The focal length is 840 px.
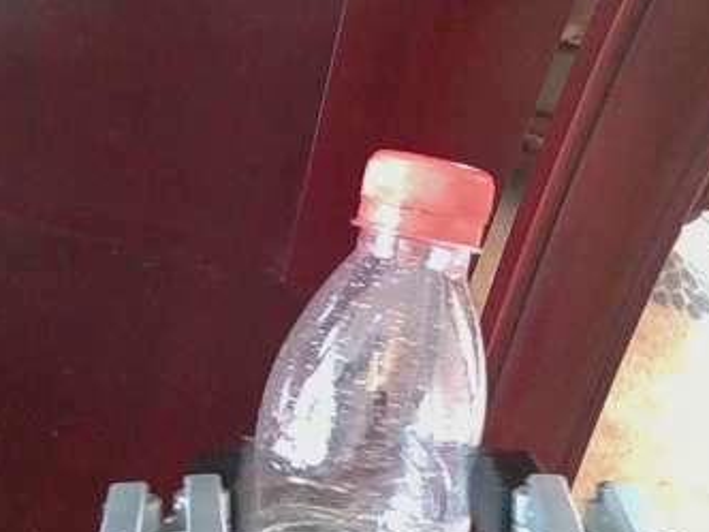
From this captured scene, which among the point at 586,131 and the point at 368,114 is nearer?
the point at 586,131

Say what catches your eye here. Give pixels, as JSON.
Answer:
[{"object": "bottle", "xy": [383, 381]}]

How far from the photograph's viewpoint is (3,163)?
26.69 inches

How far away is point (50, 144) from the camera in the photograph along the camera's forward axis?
2.207 ft

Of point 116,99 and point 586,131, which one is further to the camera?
point 116,99

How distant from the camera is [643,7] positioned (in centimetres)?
30.9

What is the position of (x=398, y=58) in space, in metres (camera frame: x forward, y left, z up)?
(0.643, -0.033, 0.158)

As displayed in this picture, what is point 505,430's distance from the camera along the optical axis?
438mm

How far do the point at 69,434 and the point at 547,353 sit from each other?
1.107 feet

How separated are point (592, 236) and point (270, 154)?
0.37 meters

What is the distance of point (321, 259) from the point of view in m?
0.74

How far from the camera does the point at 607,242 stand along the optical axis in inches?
14.18

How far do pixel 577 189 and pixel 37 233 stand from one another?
49.7 cm

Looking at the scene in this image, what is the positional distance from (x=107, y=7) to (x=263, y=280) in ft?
0.82

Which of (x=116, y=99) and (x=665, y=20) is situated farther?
(x=116, y=99)

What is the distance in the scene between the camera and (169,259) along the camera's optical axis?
709 mm

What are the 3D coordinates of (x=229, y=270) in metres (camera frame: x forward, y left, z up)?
(0.716, 0.107, -0.004)

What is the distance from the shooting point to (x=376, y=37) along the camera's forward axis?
0.63 metres
